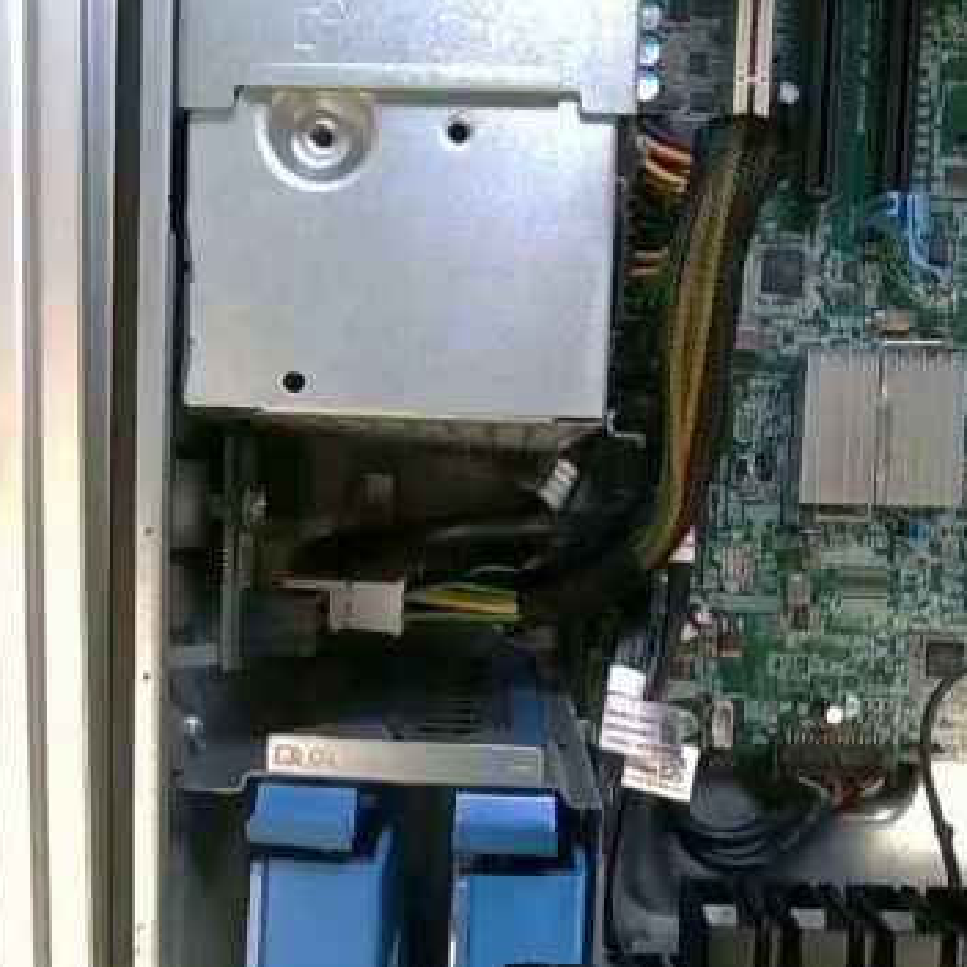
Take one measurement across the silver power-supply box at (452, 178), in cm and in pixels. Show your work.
Actual size: about 6.2 cm
Opposite edges: (188, 178), (616, 178)
Size in the image = 616 - 188 = 428 px
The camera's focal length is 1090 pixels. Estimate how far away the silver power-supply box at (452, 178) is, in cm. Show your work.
Distance from the camera = focal length * actual size / size in the image = 1090 * 6.2 / 428 = 15.8 cm
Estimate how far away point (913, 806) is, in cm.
31.7
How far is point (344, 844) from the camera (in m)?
0.17
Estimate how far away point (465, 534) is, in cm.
22.3
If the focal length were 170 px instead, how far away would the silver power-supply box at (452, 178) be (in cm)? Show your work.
Distance from the camera = focal length * actual size / size in the image = 170 * 6.2 / 428 = 2.5 cm
